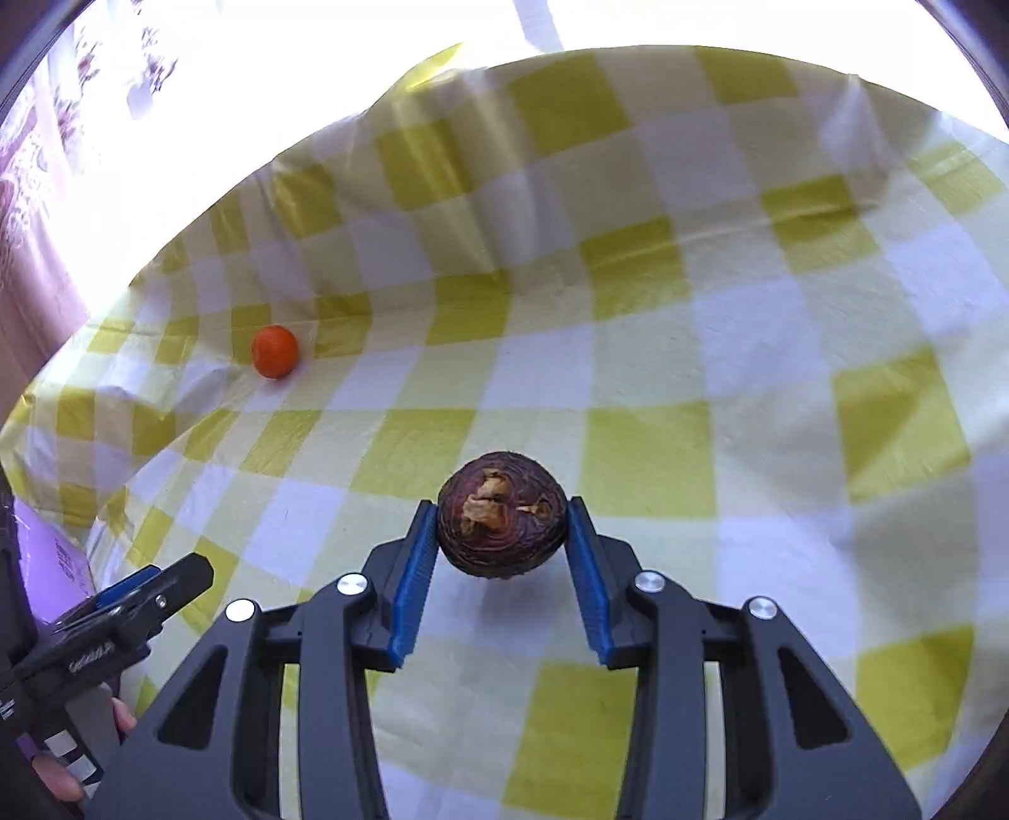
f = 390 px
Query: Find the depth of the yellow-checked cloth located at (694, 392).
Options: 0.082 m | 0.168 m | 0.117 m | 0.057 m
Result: 0.168 m
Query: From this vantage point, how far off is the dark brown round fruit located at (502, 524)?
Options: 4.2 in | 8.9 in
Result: 4.2 in
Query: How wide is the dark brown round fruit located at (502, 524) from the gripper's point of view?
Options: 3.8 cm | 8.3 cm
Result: 3.8 cm
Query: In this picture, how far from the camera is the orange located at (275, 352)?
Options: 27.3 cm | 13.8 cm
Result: 27.3 cm
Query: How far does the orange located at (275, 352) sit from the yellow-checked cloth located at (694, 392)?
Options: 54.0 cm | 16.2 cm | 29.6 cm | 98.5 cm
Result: 29.6 cm
